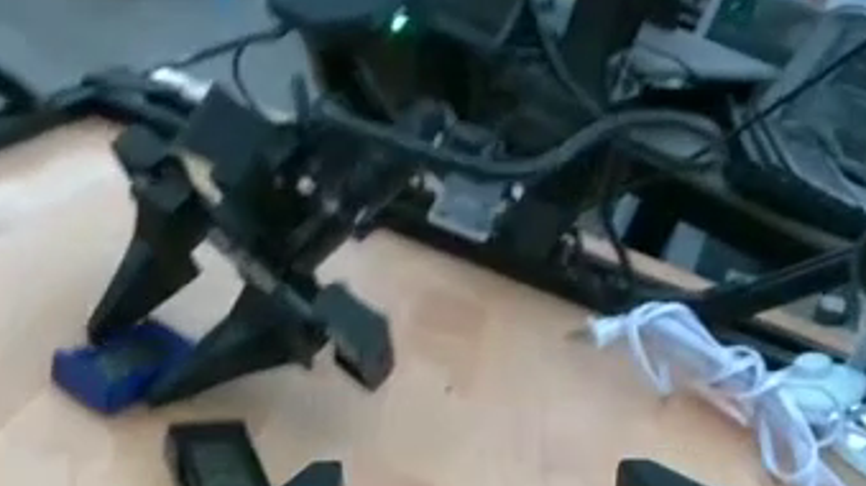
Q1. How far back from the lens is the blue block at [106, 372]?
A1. approx. 0.371 meters

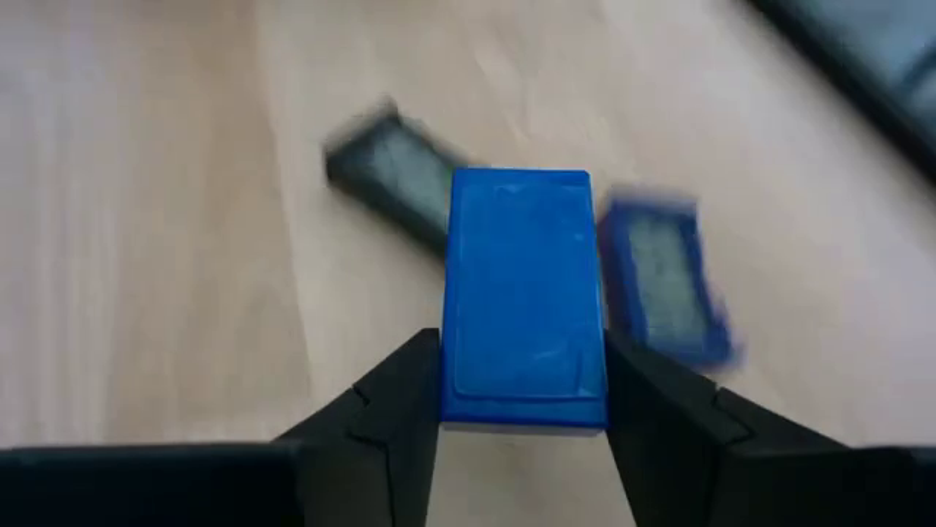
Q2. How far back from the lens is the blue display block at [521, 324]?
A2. approx. 0.100 meters

